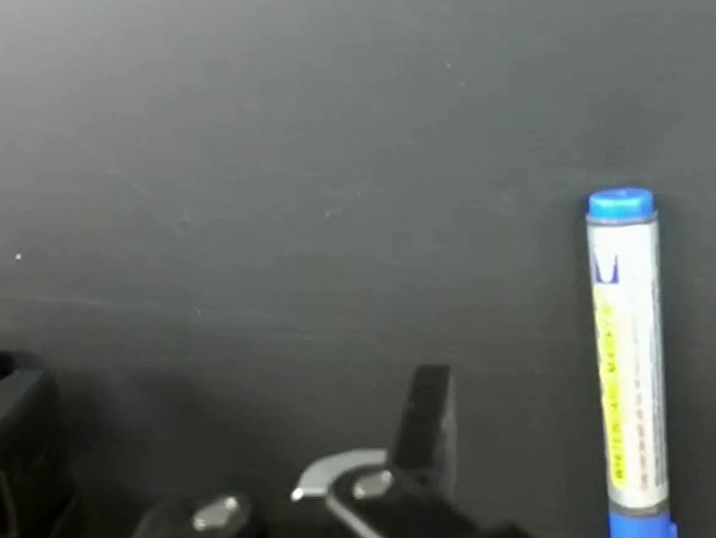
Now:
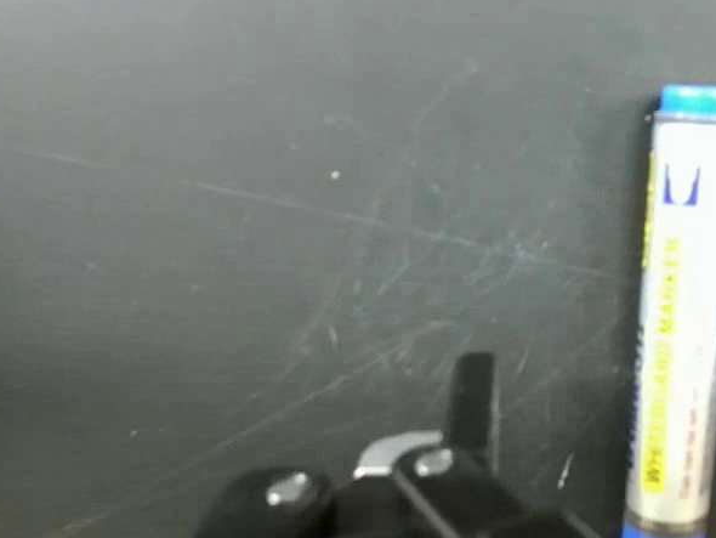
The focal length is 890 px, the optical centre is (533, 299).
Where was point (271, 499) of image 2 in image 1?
on the gripper
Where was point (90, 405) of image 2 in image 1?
out of view
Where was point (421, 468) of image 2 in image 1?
on the gripper
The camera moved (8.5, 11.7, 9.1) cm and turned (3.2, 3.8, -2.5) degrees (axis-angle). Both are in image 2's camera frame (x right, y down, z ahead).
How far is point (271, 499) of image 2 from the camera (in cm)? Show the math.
Same point in image 1: it moves with the camera, so can't triangulate
Estimated depth ≈ 11.0 cm
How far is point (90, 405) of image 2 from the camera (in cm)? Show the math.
Same point in image 1: out of view, so can't triangulate
Estimated depth ≈ 19.4 cm
